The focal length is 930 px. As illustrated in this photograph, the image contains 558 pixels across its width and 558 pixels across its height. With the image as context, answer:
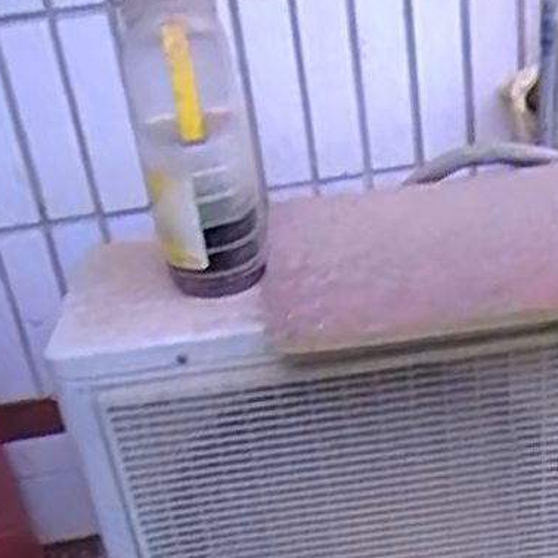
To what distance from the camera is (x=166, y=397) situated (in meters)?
0.885

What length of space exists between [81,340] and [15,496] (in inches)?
21.82

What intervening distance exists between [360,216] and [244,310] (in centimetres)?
21.6

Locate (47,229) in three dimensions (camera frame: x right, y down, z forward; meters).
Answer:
(-0.295, -0.061, 1.236)

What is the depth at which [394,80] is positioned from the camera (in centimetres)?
119.4

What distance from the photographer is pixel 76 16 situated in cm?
112.8

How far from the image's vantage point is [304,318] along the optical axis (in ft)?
2.749

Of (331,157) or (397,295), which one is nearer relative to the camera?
(397,295)

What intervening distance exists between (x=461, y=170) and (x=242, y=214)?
0.336m

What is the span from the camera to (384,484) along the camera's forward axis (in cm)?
98.9

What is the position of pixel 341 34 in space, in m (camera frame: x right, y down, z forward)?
(0.078, -0.294, 1.166)

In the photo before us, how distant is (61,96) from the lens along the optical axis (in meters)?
1.159

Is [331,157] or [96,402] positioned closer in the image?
[96,402]

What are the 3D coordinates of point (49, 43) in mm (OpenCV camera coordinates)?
(-262, -268, 1129)

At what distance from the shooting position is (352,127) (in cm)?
121.1

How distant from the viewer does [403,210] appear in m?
1.044

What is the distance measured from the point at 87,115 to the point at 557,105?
1.892ft

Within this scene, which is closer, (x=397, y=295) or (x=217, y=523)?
(x=397, y=295)

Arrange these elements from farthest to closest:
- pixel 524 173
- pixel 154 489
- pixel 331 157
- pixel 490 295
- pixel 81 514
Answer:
pixel 81 514 → pixel 331 157 → pixel 524 173 → pixel 154 489 → pixel 490 295

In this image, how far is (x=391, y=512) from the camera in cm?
100.2

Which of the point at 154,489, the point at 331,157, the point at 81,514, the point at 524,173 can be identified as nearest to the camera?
the point at 154,489

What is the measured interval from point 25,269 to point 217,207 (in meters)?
0.433

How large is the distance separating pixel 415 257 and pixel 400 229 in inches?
3.11
